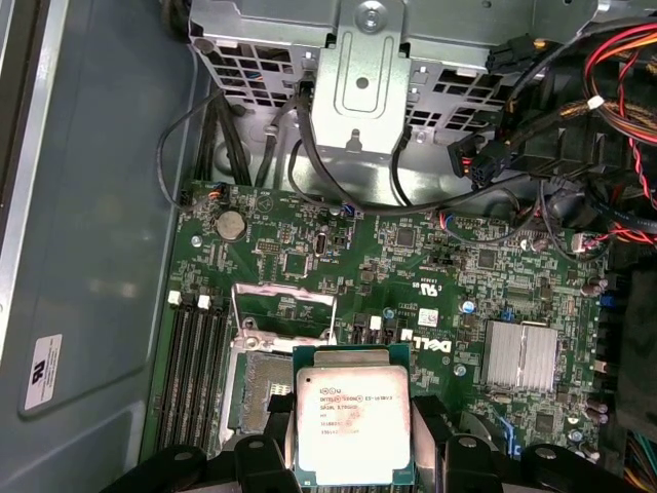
distance camera the finned heatsink @ <523, 354>
=> The finned heatsink @ <523, 354> sits 10.7 in from the camera.
From this vantage point, how far off is the green motherboard @ <411, 258>?
=> The distance between the camera and the green motherboard @ <411, 258> comes out to 11.2 in.
What distance separates the spot at <44, 77> from the camera?
=> The camera depth at the spot at <44, 77> is 5.7 in.
